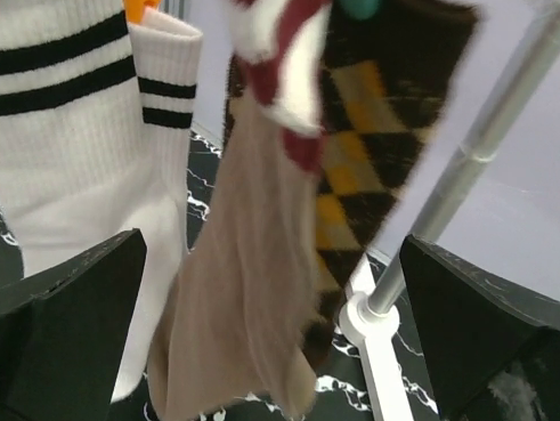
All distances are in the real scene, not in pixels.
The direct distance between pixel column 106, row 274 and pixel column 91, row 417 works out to 37 millimeters.
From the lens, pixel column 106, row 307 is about 124 millimeters away.
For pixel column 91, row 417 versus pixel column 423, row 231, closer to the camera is pixel column 91, row 417.
